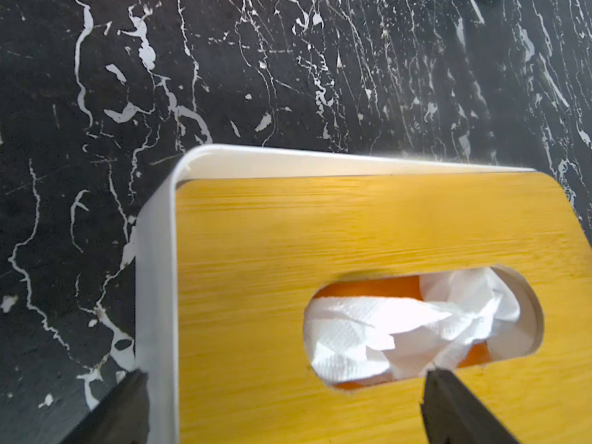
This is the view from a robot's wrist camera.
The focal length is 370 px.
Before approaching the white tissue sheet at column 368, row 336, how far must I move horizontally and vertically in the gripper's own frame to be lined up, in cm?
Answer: right by 3.0 centimetres / down by 2.9 centimetres
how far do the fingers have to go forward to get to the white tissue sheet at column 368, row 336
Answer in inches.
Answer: around 1.7 inches
